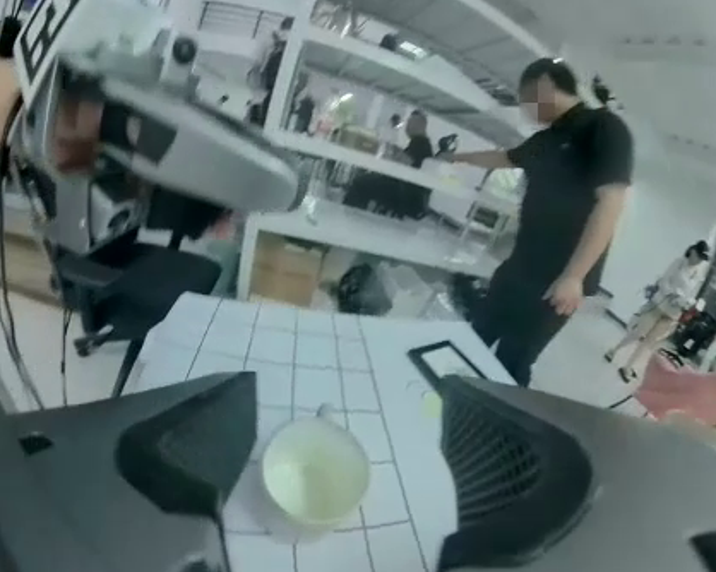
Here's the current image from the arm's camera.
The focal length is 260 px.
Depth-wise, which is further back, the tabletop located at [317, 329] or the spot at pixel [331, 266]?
The spot at pixel [331, 266].

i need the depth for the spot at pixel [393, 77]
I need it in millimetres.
Approx. 1017 millimetres.

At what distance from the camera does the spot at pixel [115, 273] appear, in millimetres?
Approx. 543 millimetres.

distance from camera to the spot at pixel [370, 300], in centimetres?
Approx. 148.4 centimetres.

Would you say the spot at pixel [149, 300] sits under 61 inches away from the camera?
Yes.

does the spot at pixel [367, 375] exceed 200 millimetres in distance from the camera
Yes.

